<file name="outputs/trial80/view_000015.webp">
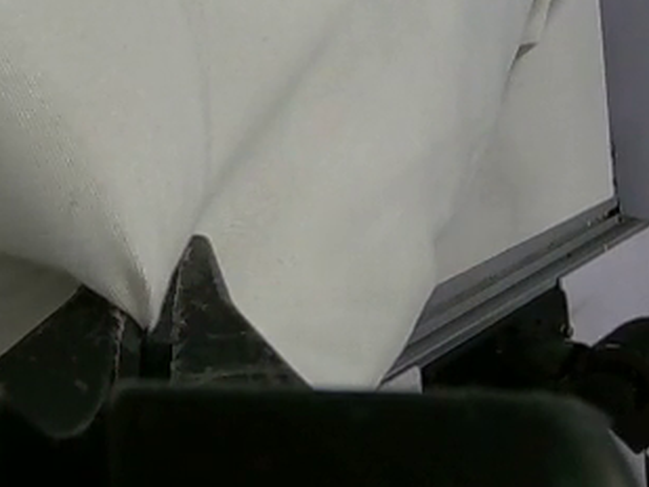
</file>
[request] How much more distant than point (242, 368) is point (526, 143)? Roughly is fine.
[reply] approximately 0.63 m
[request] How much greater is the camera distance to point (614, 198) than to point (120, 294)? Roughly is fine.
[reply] approximately 0.78 m
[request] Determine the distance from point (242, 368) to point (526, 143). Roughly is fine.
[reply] approximately 0.66 m
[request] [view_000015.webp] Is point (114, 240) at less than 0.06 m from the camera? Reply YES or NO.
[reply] NO
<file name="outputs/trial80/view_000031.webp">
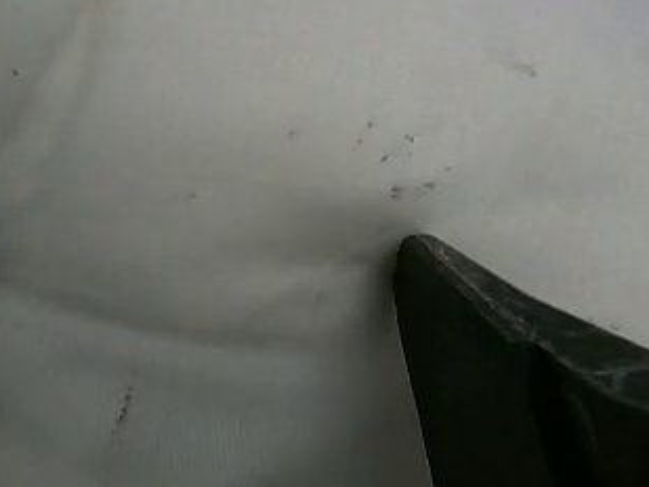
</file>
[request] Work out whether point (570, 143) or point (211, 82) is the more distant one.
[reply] point (570, 143)
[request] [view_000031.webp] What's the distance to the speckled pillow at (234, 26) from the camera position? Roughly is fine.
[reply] approximately 0.13 m
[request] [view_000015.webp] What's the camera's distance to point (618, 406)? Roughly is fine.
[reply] approximately 0.61 m
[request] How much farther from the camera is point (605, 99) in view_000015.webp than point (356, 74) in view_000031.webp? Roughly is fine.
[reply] 0.68 m
